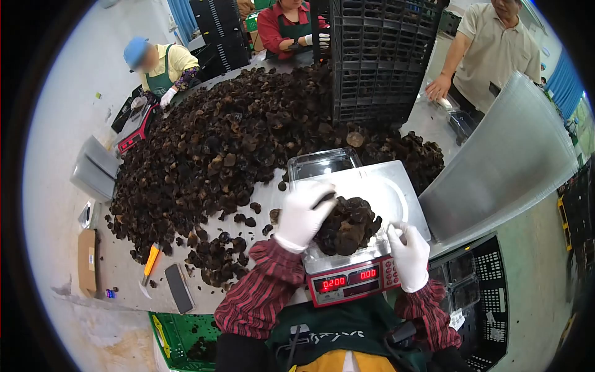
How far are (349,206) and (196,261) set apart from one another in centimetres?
48.5

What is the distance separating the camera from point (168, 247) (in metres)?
0.509

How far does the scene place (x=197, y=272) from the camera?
0.474m

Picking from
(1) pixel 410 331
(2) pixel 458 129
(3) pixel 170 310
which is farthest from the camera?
(2) pixel 458 129

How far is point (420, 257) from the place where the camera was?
0.265 meters

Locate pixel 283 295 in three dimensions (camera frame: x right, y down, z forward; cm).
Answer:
(-6.1, 19.6, 33.5)

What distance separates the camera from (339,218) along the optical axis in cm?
37.3

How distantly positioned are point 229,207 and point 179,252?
10.43 inches

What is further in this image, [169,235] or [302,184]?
[169,235]

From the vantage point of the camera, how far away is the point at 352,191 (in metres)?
0.421

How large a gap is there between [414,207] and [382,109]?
334 millimetres

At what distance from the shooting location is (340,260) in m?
0.376

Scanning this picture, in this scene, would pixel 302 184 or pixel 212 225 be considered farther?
pixel 212 225

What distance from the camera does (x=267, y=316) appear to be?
0.278 metres

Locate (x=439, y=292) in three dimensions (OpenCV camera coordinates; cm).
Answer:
(22.7, 17.7, 25.8)

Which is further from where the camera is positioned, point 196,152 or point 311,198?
point 196,152

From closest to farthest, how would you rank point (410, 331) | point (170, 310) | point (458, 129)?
point (410, 331) < point (170, 310) < point (458, 129)

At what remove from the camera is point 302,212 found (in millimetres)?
286

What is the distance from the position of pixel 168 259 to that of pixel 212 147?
42.1cm

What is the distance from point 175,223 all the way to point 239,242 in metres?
0.273

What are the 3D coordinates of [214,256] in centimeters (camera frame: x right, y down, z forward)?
(-29.1, 17.6, 48.0)

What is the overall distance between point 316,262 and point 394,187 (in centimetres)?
25.1

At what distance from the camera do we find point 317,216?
29.6 cm
